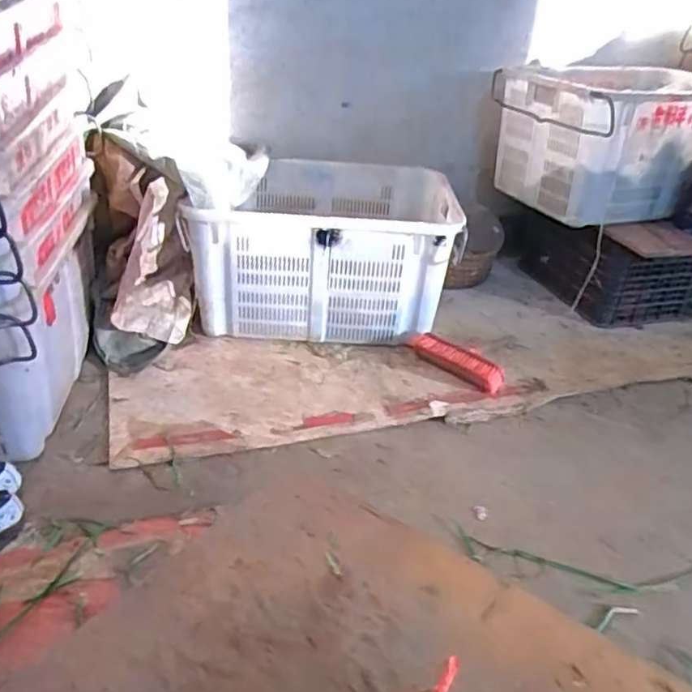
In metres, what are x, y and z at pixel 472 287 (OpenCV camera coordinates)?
(0.407, -0.190, 2.032)

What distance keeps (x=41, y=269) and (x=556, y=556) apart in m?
1.062

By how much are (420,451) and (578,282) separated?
36.90 inches

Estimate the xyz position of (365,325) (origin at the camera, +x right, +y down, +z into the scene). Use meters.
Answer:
(0.051, -0.054, 1.629)

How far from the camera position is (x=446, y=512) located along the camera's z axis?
1.189 m

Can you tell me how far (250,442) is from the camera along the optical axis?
4.282 feet

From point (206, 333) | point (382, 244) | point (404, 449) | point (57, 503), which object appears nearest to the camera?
point (57, 503)

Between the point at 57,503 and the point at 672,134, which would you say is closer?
the point at 57,503

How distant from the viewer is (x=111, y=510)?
115.2cm

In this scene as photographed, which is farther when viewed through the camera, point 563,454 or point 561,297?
point 561,297

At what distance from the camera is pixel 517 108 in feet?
6.064

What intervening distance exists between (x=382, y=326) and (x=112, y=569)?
2.876 feet

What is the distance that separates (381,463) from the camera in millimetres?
1294

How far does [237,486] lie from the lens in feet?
3.953

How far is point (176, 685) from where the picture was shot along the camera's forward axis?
0.521 m

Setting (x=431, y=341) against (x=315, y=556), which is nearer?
(x=315, y=556)

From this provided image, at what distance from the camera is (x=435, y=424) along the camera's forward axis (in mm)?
1408

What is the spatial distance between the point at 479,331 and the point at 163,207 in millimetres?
934

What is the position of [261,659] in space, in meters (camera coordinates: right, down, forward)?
(-0.072, 0.267, 0.542)

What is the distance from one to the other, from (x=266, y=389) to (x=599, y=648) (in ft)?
3.333

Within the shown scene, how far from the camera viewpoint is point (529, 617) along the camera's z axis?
1.952ft

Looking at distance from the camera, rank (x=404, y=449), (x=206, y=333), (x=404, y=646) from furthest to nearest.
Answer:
(x=206, y=333)
(x=404, y=449)
(x=404, y=646)

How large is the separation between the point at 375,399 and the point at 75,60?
1.019 m
